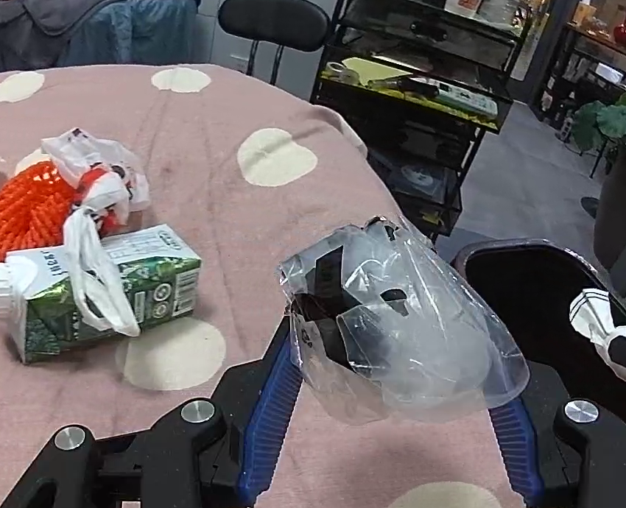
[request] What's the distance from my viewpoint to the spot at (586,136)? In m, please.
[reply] about 1.841 meters
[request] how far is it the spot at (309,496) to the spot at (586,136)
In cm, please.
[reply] about 222.7 centimeters
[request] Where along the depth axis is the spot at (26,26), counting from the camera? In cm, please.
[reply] about 65.0 centimeters
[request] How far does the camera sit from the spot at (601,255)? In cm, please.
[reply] about 192.2 centimeters
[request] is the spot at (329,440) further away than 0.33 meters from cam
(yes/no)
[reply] no
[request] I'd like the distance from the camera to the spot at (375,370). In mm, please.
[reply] about 94 millimeters
